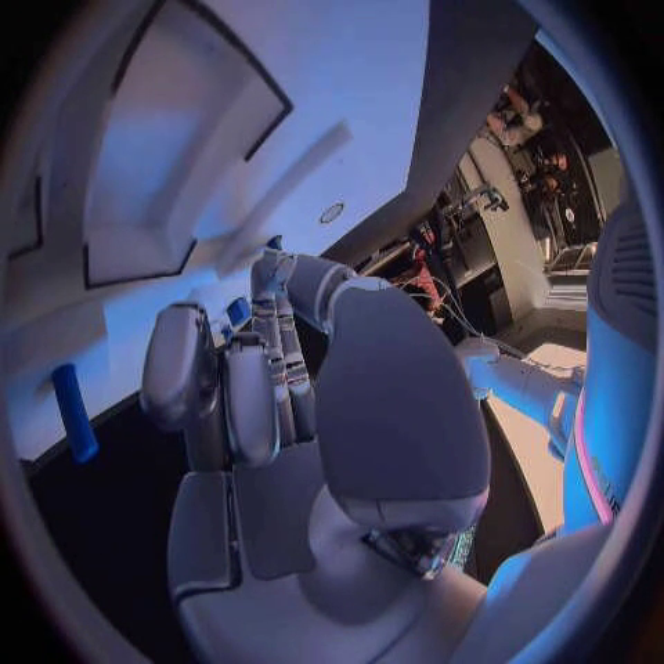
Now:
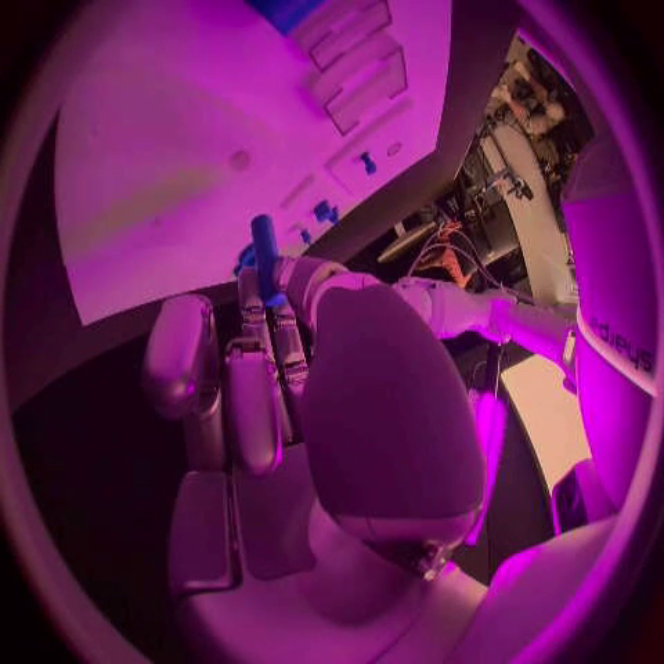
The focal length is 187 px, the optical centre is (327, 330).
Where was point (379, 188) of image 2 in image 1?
[328, 249]
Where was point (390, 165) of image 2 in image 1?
[335, 227]
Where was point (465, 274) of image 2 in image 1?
[440, 295]
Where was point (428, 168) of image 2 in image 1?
[395, 210]
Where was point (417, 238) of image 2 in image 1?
[391, 259]
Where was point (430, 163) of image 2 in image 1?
[399, 205]
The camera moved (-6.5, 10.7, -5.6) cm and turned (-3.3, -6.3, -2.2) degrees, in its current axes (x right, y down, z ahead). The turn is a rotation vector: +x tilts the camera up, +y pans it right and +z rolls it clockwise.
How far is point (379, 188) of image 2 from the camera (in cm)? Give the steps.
Match in image 1: (328, 249)
Lens distortion: too large to triangulate
Estimated depth: about 30.4 cm
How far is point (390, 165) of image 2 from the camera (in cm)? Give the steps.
Match in image 1: (335, 227)
Lens distortion: too large to triangulate
Estimated depth: about 23.5 cm
